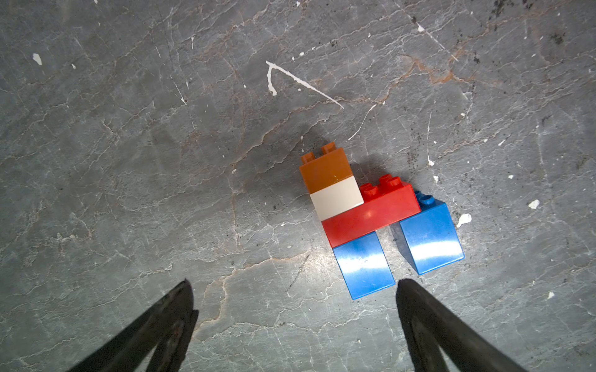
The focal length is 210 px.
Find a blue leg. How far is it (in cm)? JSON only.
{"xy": [364, 266], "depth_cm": 14.2}
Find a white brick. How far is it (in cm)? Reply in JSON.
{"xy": [337, 201], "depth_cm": 13.8}
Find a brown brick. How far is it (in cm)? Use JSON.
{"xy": [324, 168], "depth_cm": 13.7}
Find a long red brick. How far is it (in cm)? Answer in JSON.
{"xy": [370, 215], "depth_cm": 13.8}
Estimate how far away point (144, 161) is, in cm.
17.9
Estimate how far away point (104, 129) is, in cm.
17.9
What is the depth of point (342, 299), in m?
0.178
